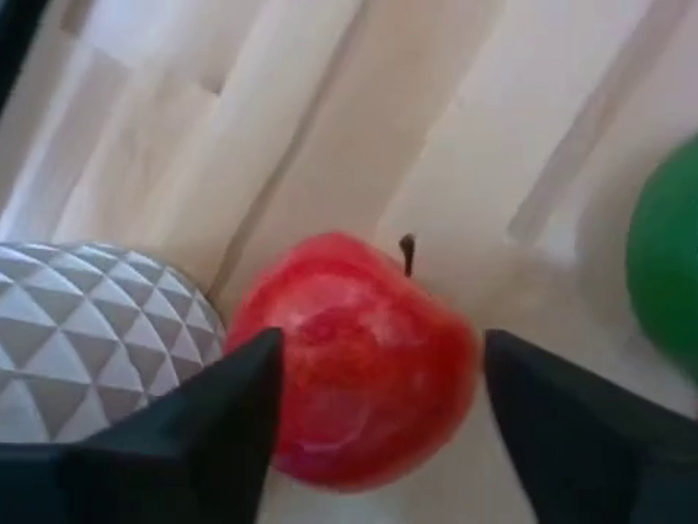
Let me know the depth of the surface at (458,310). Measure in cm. 20.1 cm
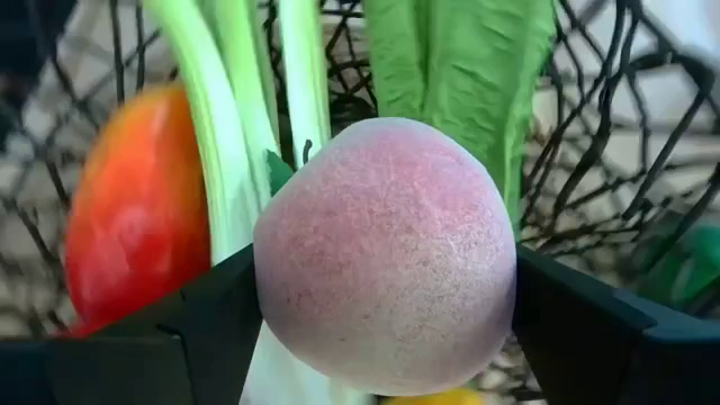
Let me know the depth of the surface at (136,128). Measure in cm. 14.8 cm
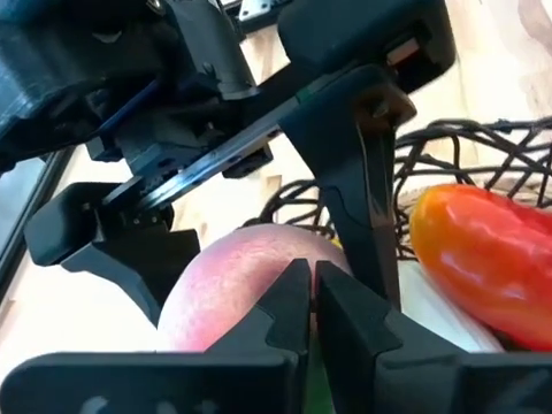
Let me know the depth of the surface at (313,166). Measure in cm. 12.2 cm
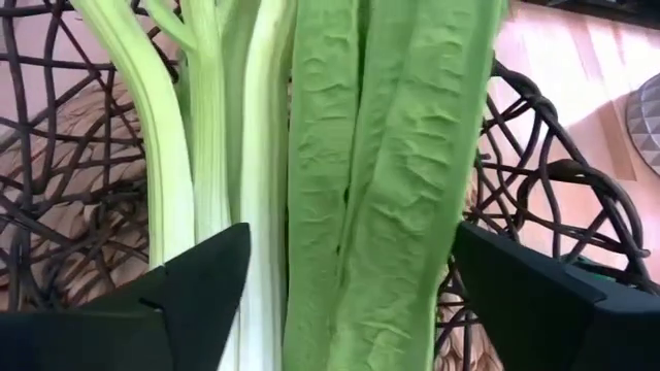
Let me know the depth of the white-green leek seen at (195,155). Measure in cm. 12.3 cm
